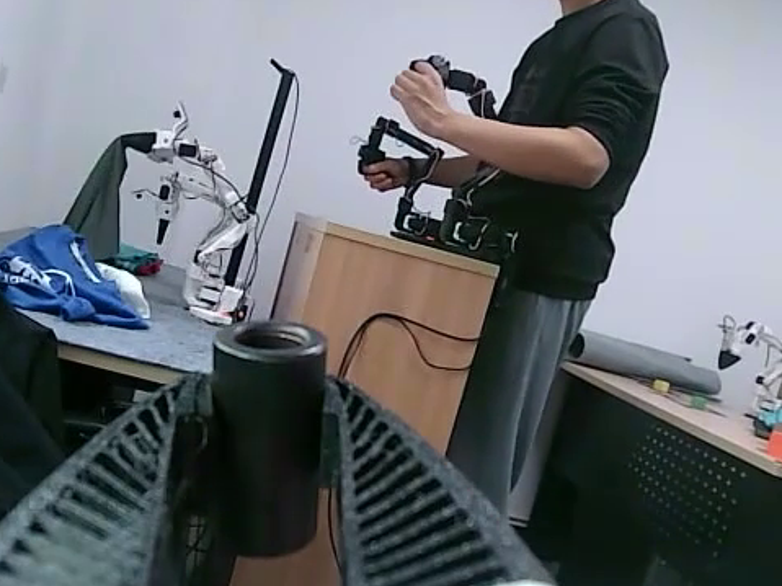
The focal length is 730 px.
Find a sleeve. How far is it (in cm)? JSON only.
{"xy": [622, 67], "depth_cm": 125.7}
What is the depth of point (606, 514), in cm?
242.7
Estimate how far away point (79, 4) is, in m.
1.998
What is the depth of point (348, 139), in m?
2.312
